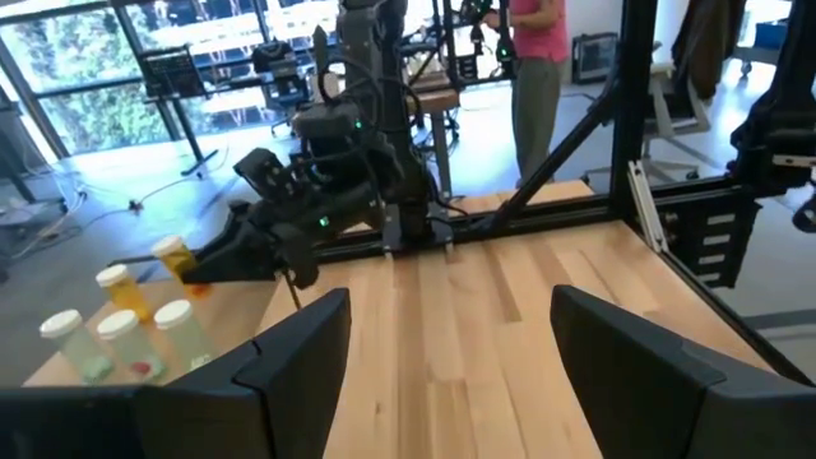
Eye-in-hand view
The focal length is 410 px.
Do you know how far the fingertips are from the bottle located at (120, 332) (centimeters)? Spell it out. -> thirty-two centimetres
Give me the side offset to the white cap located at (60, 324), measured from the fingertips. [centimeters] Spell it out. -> twenty-nine centimetres to the left
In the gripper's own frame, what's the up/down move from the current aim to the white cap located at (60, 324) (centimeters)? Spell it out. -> twelve centimetres down
